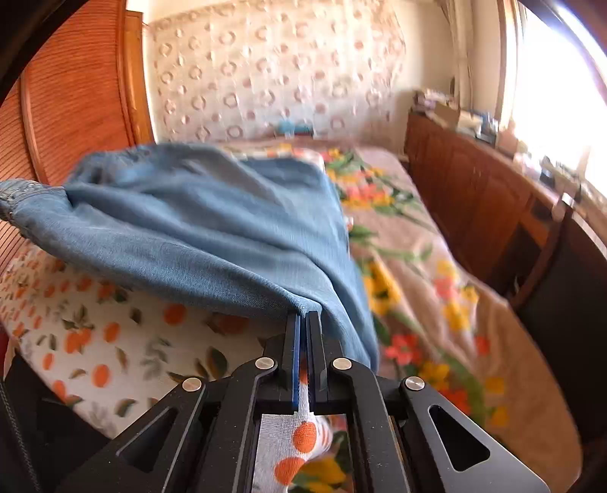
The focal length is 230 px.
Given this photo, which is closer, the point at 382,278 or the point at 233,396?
the point at 233,396

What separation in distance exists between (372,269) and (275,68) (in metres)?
1.772

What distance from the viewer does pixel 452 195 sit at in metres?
1.126

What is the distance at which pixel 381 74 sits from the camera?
1334mm

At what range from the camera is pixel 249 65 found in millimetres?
1369

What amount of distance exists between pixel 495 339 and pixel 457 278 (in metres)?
0.203

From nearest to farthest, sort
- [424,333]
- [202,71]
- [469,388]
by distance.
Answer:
[469,388] → [424,333] → [202,71]

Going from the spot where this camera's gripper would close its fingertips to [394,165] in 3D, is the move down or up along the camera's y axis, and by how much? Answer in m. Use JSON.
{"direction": "up", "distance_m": 0.532}

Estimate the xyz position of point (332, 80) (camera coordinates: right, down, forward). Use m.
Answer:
(0.250, -1.399, 1.440)

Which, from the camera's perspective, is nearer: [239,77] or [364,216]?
[364,216]

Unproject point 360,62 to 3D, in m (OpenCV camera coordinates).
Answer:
(0.453, -1.509, 1.289)

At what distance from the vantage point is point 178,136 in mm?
1774

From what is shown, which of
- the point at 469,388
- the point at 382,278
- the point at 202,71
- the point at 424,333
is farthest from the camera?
the point at 202,71

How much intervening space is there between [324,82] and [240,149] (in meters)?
0.965

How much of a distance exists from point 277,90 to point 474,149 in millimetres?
1494

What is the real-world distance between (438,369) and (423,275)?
0.252 meters

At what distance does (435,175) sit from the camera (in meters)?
1.296

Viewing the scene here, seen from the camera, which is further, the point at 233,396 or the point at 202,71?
the point at 202,71

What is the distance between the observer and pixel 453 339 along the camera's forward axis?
0.396m

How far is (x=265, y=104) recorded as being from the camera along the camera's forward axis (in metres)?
1.625

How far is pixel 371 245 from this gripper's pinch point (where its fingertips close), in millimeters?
545

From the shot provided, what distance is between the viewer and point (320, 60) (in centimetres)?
133.3

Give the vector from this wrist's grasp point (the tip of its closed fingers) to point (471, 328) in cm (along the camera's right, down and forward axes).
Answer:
(36.4, 11.1, 26.6)

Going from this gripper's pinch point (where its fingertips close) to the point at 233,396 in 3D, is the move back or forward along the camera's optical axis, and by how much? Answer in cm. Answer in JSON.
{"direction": "back", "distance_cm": 6.5}

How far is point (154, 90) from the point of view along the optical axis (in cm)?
140.5

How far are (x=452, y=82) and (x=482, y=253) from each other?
1.443 meters

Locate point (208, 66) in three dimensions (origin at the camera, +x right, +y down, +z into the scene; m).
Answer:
(-0.756, -1.584, 1.334)
